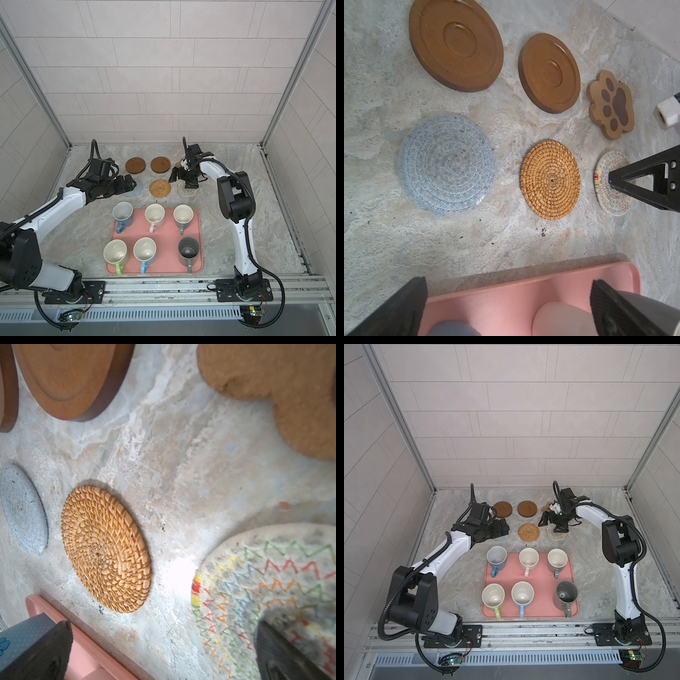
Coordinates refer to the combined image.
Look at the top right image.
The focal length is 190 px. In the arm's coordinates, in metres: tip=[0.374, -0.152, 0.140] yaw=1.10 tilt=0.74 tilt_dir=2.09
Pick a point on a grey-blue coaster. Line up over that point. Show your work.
Grey-blue coaster: at (447, 164)
Where the gripper would land: (454, 242)
Gap right in the image ≈ -0.013 m
Gap up in the image ≈ 0.080 m
Image right, in the arm's axes = (cos(yaw), sin(yaw)) = (cos(1.10), sin(1.10)) = (0.454, 0.891)
Image up, in the arm's axes = (-sin(yaw), cos(yaw)) = (-0.891, 0.454)
Move = gap right × image right + gap up × image up = -0.013 × (0.454, 0.891) + 0.080 × (-0.891, 0.454) = (-0.077, 0.025) m
Target = tip + move = (0.374, -0.152) + (-0.077, 0.025) = (0.297, -0.127) m
Distance to move = √((-0.077)² + 0.025²) = 0.081 m
Already lined up (within 0.02 m)? 0.081 ≥ 0.02, so no
